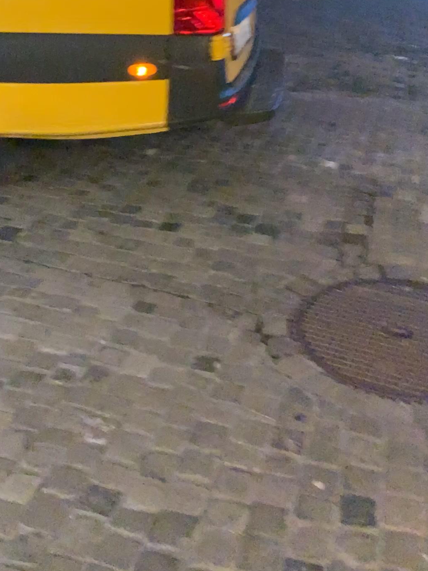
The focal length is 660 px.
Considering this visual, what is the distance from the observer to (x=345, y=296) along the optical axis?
2510 millimetres

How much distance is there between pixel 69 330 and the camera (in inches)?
89.8

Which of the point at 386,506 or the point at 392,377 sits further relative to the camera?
the point at 392,377

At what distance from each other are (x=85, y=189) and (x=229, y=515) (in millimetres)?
2080

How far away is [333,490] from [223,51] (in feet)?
5.72

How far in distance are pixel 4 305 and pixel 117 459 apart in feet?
2.98

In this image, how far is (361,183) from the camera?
3.39 meters

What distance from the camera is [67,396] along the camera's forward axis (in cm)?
197

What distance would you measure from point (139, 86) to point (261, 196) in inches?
33.2

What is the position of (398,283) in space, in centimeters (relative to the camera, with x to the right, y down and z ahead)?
(71, -1, 259)

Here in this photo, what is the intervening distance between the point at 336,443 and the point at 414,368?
0.47m

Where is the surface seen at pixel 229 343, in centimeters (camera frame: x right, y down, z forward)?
(5, 19, 224)

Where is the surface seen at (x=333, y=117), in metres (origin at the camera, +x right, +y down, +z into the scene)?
(0.79, -1.11, 4.38)

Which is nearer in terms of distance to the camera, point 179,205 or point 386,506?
point 386,506

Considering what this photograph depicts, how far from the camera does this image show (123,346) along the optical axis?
221 cm

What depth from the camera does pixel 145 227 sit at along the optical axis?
2.96 m

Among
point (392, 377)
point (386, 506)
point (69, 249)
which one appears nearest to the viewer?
point (386, 506)

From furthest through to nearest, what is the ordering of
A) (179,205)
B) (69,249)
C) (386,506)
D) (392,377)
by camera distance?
1. (179,205)
2. (69,249)
3. (392,377)
4. (386,506)

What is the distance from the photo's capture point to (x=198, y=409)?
194 cm

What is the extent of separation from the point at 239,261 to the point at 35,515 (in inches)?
54.8

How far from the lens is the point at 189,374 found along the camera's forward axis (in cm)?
208

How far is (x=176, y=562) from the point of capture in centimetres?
149
